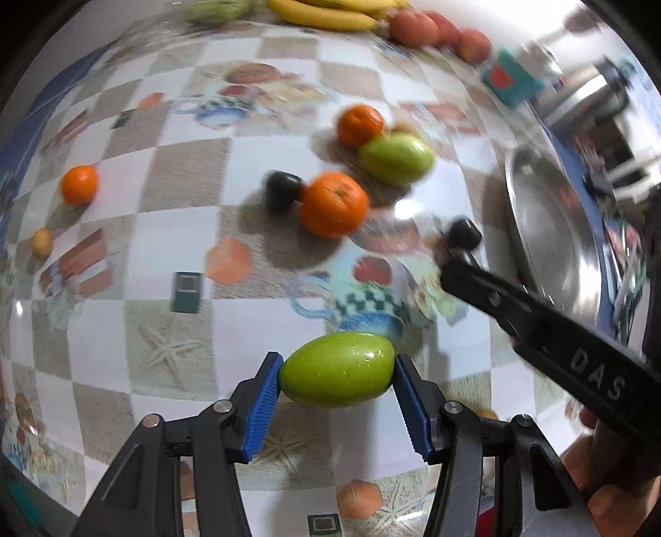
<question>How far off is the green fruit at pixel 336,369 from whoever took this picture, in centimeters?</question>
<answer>10.4 centimeters</answer>
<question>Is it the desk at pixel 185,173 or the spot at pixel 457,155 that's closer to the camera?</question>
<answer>the desk at pixel 185,173</answer>
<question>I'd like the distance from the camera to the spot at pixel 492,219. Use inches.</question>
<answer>7.8 inches</answer>
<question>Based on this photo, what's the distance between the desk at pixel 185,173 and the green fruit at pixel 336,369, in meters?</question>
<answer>0.166 meters</answer>
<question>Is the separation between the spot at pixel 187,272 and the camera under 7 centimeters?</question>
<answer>no</answer>
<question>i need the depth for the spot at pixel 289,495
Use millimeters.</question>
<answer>127 millimeters</answer>
